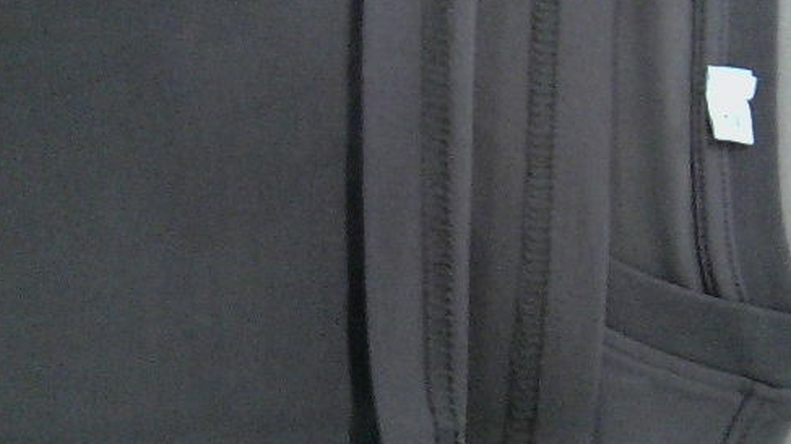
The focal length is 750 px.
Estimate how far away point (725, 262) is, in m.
0.189
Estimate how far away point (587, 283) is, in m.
0.183
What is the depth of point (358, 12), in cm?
18.0
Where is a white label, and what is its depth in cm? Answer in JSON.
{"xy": [728, 85], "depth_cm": 19.1}
